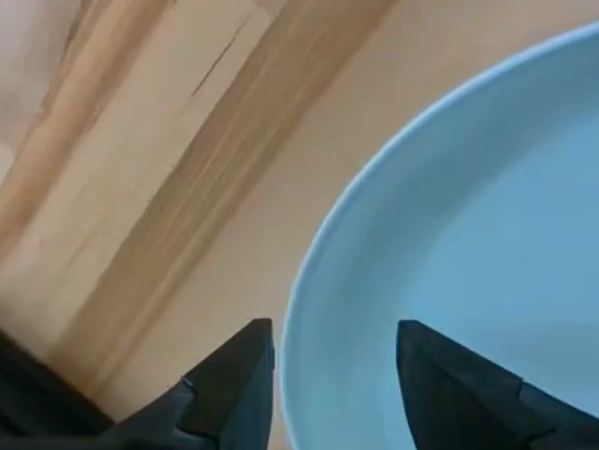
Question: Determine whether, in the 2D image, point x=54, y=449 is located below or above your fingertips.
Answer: below

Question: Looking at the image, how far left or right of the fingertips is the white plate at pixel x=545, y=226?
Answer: 55 mm to the right

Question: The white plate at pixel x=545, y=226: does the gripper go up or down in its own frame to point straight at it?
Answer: up

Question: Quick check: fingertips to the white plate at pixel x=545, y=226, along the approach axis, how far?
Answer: 22 mm

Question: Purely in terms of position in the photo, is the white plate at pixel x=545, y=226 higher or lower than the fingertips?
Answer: higher

